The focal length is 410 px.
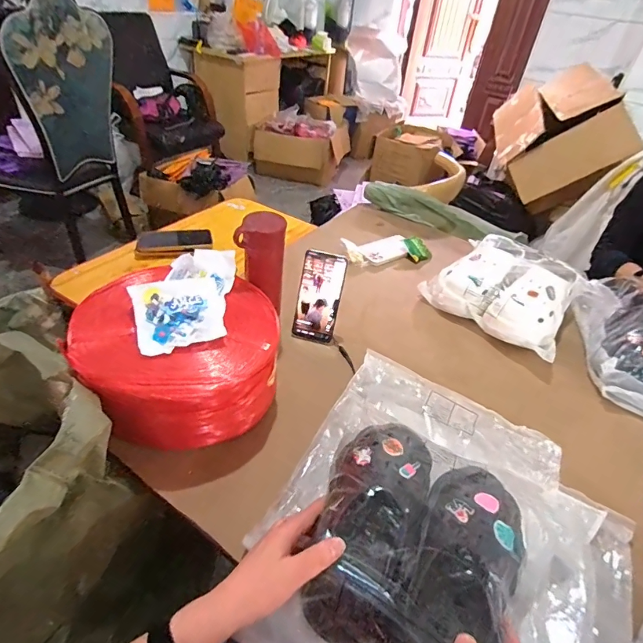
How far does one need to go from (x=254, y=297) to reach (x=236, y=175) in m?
1.700

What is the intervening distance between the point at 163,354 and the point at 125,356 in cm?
4.6

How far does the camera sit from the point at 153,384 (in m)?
0.489

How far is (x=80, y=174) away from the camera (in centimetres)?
175.9

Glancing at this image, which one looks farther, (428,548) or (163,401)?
(163,401)

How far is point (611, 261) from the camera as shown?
1.160 metres

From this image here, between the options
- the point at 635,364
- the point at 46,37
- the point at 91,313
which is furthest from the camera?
the point at 46,37

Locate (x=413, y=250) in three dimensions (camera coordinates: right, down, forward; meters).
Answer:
(0.232, -0.178, 1.018)

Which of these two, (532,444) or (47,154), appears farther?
(47,154)

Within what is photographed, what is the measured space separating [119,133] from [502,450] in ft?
8.440

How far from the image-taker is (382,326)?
82.2 cm

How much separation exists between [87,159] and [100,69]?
35.0 cm

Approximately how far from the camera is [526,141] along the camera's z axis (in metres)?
2.297

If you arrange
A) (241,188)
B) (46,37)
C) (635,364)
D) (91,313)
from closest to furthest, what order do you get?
1. (91,313)
2. (635,364)
3. (46,37)
4. (241,188)

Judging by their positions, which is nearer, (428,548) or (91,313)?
(428,548)

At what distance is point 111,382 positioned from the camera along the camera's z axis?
493 millimetres

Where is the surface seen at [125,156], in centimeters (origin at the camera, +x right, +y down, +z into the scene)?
(-115.6, -97.5, 239.1)

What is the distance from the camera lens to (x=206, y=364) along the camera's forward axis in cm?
51.7

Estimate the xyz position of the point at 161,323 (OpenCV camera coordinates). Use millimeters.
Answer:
(-218, 3, 553)

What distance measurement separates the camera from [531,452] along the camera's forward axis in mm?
598

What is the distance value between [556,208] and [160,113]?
2445mm

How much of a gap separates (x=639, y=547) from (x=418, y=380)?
1.174 feet

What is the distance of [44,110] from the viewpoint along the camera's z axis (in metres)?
1.440
